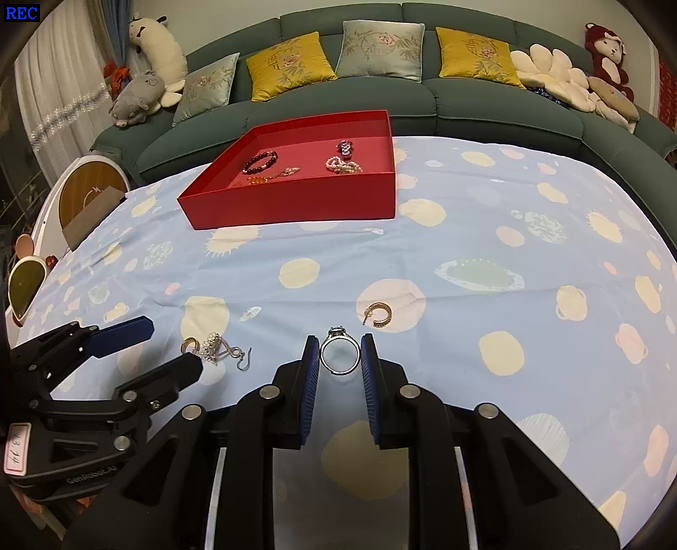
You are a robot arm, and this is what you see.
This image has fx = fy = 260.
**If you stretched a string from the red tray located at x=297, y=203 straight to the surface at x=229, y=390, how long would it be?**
17.3cm

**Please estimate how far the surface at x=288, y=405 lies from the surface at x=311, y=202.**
19.5cm

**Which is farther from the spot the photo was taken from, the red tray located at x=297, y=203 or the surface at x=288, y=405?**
the red tray located at x=297, y=203

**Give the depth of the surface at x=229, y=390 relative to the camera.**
15.1cm

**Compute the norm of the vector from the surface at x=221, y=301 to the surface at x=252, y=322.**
4.1cm

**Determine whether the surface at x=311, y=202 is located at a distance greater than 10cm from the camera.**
yes

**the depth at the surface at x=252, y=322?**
18.5cm

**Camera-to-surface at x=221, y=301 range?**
20.3cm

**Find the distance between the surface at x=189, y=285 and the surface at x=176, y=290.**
1.6cm

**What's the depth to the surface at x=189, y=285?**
22.3cm

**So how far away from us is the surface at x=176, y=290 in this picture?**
22.2cm

